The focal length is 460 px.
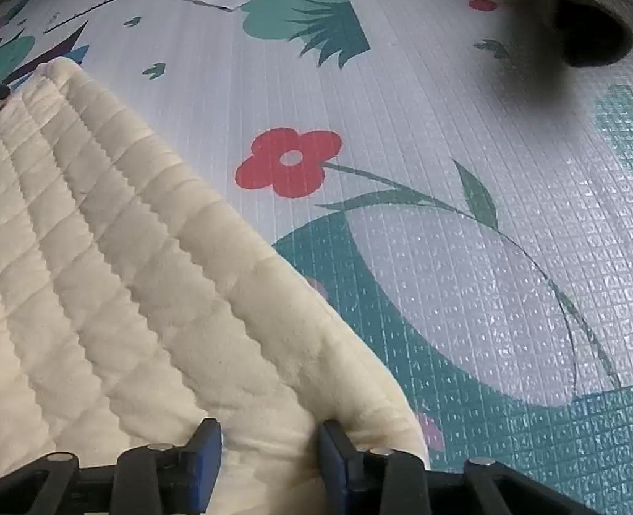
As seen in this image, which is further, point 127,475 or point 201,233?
point 201,233

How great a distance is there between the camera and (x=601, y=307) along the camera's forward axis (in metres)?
0.167

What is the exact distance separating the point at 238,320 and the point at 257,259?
0.075 ft

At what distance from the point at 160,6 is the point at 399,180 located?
36.4 centimetres

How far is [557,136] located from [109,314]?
0.236 meters

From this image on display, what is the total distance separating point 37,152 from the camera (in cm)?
24.6

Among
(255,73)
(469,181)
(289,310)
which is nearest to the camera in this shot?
(289,310)

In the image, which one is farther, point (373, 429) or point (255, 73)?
point (255, 73)

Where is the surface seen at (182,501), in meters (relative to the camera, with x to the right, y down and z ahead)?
(-0.029, 0.053, 0.088)

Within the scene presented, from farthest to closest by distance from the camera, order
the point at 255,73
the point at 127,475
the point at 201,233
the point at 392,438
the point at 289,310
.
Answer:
the point at 255,73 → the point at 201,233 → the point at 289,310 → the point at 392,438 → the point at 127,475

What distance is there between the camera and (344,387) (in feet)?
0.439

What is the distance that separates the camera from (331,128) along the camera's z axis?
248 millimetres

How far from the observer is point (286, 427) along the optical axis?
13.5 centimetres

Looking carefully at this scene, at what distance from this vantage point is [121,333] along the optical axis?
0.161 m

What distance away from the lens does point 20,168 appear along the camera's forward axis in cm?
24.2

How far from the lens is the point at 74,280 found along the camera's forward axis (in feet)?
0.592

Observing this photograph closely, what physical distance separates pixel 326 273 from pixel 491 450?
9.8 centimetres

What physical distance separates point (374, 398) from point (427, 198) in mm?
111

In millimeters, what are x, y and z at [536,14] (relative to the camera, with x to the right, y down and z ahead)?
(171, -192, 292)

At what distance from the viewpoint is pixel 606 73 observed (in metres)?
0.245

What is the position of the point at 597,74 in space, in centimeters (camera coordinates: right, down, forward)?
(18.5, -12.6, 24.6)

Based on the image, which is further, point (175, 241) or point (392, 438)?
point (175, 241)

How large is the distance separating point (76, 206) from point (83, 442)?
0.119 meters
